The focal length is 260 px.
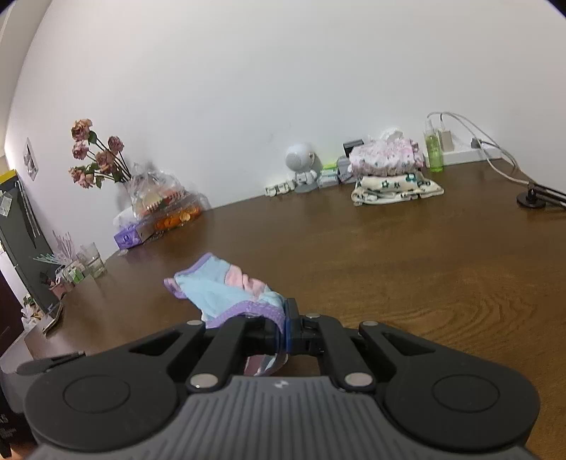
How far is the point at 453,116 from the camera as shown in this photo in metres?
0.50

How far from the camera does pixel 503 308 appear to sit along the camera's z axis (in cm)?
18.3

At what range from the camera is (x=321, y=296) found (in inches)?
12.36

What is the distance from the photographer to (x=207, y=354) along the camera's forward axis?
0.07 meters

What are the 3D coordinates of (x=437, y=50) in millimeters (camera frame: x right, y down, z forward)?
(373, -461, 438)

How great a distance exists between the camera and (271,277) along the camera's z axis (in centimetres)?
39.1

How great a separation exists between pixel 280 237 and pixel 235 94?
1.630 feet

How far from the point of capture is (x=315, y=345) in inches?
3.53

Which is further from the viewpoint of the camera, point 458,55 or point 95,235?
point 95,235

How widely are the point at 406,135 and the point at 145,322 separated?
2.367ft

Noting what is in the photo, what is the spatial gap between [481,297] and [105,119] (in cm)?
138.2

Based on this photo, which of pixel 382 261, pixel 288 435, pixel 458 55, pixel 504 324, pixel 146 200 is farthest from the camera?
pixel 146 200

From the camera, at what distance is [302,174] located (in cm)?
72.2

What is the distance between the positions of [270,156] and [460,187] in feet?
1.78

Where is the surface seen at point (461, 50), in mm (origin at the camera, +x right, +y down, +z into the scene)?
(432, -462, 407)

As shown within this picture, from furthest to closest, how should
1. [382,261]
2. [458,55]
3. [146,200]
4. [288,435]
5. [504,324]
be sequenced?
[146,200]
[458,55]
[382,261]
[504,324]
[288,435]

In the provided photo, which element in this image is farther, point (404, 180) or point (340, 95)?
point (340, 95)

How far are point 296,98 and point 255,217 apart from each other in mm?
348

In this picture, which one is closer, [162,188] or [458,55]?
[458,55]

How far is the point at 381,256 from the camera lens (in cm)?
33.9

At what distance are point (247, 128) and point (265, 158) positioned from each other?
0.365ft

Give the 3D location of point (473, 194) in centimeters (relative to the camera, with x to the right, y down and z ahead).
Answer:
(33.9, -8.0, 38.1)

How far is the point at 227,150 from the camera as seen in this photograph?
815mm
